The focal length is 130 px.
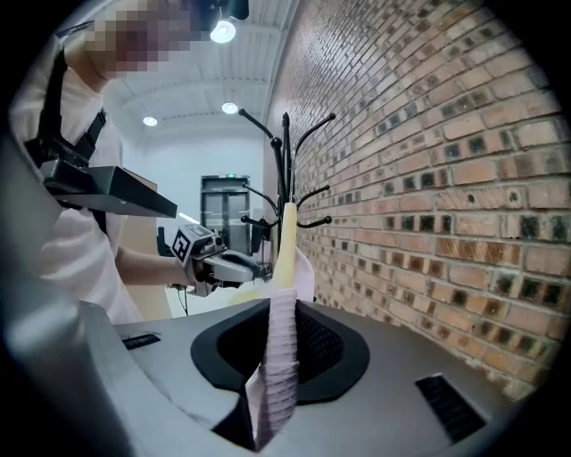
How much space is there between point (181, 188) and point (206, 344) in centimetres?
548.9

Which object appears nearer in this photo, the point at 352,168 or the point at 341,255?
the point at 352,168

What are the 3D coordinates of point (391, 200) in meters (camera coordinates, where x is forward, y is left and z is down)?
(0.409, -0.384, -0.105)

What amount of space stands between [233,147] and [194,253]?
543.3 cm

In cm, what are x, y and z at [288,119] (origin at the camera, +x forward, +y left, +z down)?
(40.4, -1.3, -39.4)

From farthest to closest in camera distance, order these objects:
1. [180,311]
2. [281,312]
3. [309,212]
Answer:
[180,311]
[309,212]
[281,312]

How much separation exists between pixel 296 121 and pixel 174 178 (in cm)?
481.6

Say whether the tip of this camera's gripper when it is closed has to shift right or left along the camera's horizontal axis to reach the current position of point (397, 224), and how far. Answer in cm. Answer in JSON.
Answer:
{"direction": "right", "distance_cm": 39.9}

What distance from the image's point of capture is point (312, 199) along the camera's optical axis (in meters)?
1.037

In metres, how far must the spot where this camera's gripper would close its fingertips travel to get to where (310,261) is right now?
1.041

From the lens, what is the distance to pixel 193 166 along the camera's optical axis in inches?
158.05

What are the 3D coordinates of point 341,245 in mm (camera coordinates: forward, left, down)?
(714, -313, 91)

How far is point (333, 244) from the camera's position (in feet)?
2.577

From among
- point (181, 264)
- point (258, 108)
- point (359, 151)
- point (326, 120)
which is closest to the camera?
point (181, 264)

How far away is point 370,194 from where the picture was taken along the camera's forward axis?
0.500 metres

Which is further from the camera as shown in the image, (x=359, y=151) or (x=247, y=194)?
(x=247, y=194)

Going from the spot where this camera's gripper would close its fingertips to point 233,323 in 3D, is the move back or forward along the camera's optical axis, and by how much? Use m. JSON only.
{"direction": "back", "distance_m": 0.043}

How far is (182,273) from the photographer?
251 mm

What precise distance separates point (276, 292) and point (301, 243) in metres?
1.225

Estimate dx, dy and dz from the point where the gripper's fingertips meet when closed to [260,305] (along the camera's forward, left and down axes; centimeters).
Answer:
(-1.2, 1.1, 0.5)

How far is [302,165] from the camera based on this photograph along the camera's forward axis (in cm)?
118.6

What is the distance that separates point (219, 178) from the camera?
4.334 m

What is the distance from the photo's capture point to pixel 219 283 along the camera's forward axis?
0.267 meters

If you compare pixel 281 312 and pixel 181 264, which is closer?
pixel 281 312

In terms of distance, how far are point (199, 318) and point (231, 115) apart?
21.345 feet

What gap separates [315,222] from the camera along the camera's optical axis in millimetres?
380

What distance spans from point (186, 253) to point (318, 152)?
0.996m
